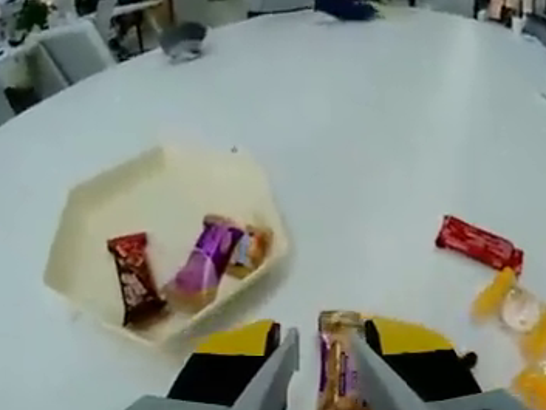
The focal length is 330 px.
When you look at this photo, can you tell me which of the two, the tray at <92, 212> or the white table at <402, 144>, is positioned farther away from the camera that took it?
white table

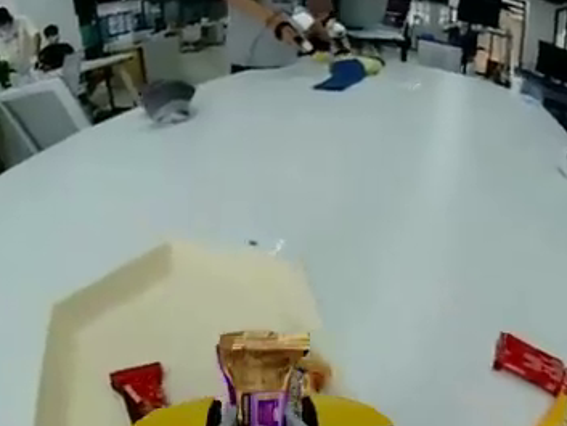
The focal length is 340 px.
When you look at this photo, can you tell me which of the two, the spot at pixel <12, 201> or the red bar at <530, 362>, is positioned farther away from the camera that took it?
spot at pixel <12, 201>

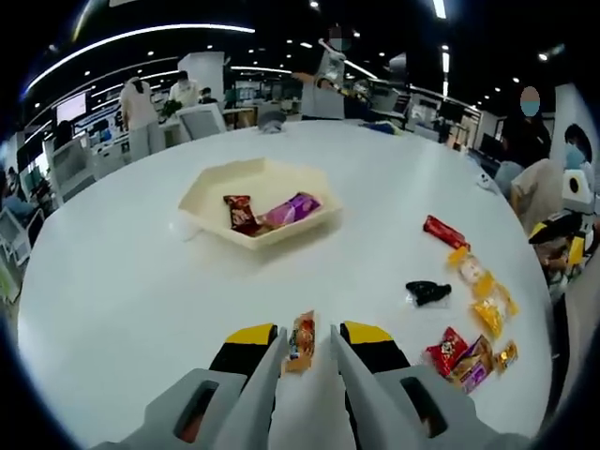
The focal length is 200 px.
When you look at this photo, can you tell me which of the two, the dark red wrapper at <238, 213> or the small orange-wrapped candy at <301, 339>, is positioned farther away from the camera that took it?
dark red wrapper

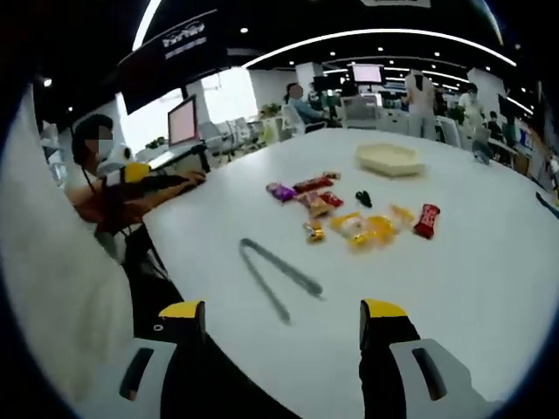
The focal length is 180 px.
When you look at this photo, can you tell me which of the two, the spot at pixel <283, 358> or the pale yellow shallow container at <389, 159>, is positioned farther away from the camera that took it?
pale yellow shallow container at <389, 159>

